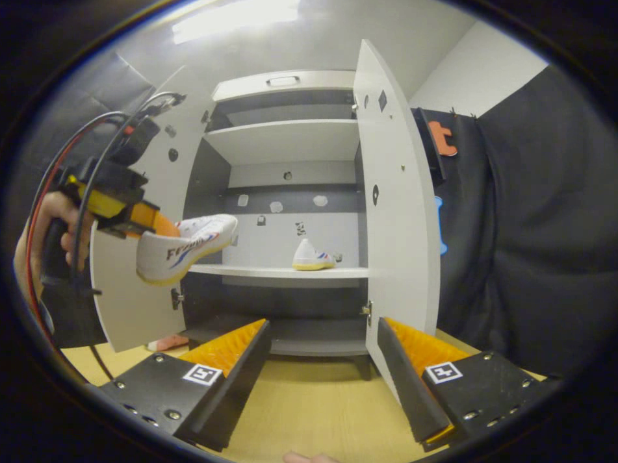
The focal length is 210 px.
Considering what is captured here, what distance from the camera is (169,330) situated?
35.2cm

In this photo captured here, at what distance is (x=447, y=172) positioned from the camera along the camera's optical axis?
0.841m

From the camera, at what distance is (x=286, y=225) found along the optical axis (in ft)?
2.376

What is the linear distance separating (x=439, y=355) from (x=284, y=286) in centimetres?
60.6

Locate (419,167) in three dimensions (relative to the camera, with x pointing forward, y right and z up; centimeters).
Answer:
(17.8, 10.9, 7.4)

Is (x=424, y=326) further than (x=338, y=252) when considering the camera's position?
No

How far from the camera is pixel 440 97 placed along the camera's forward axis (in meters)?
1.283

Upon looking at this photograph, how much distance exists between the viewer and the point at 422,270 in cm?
17.4

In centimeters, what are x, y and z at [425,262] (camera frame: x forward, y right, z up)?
(16.8, 10.7, -3.2)

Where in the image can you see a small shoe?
(310, 256)

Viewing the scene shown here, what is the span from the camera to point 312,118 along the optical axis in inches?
26.98

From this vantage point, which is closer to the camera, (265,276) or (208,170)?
(265,276)

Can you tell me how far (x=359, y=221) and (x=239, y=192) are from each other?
464 mm

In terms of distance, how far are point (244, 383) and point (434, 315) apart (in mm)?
169

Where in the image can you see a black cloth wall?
(531,224)

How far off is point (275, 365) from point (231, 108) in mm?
952

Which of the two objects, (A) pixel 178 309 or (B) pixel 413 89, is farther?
(B) pixel 413 89

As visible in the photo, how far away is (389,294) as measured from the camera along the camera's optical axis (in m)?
0.263

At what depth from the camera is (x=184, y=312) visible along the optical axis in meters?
0.431
